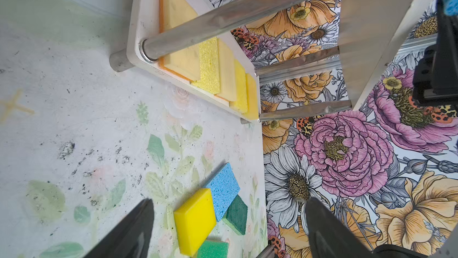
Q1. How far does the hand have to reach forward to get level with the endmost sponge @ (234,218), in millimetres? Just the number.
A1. 238

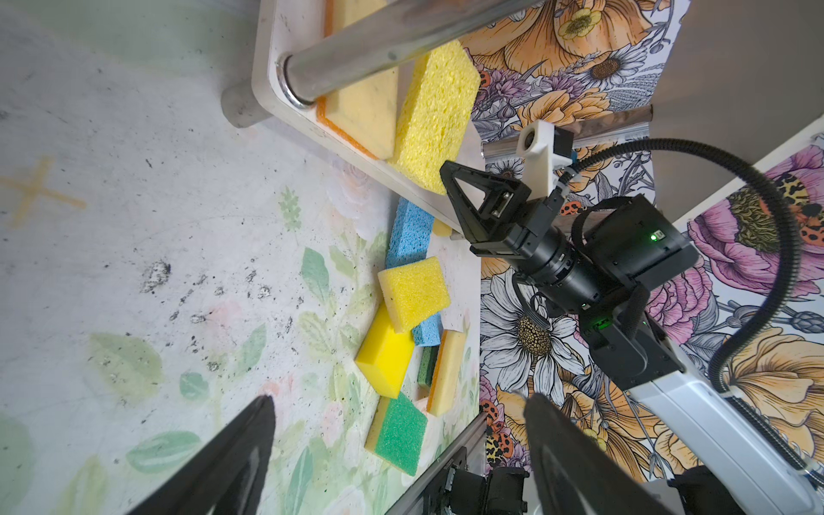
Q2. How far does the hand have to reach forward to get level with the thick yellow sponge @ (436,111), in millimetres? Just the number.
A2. 218

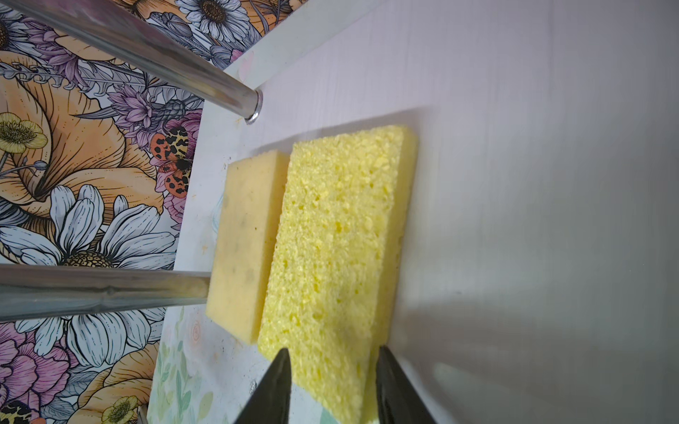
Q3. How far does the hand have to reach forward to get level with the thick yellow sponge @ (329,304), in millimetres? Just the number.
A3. 24

